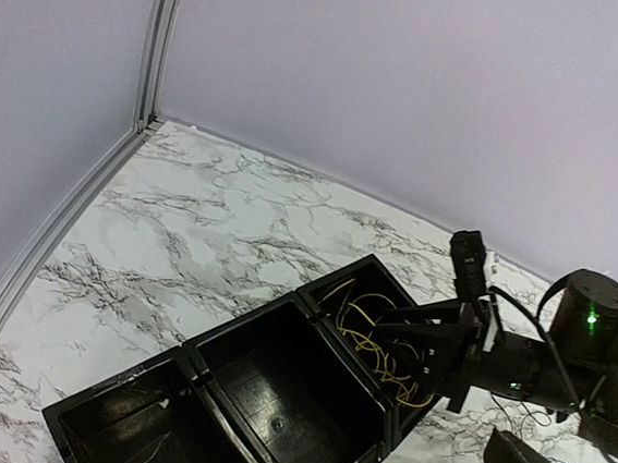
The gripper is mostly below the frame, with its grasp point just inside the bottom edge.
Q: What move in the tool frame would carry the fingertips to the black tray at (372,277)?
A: right by 1.7 inches, down by 3.8 inches, forward by 12.3 inches
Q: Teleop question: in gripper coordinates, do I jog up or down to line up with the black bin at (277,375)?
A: down
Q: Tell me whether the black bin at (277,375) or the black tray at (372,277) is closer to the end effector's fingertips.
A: the black bin
